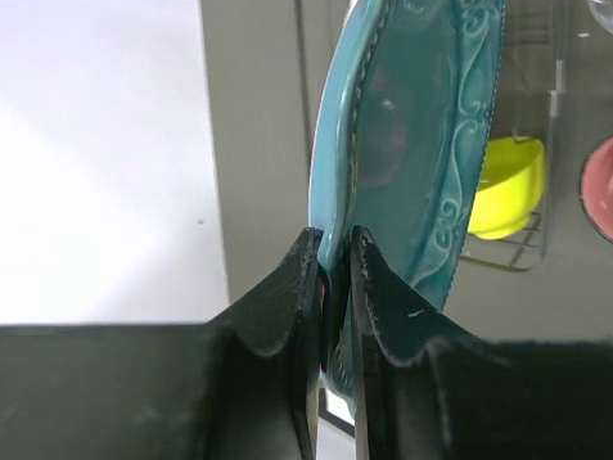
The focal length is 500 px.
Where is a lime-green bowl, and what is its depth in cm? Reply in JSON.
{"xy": [509, 185], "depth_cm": 40.0}
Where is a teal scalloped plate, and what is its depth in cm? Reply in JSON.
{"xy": [429, 95], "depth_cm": 18.7}
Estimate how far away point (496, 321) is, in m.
0.548
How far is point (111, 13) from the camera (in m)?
0.706
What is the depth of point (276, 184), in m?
0.759
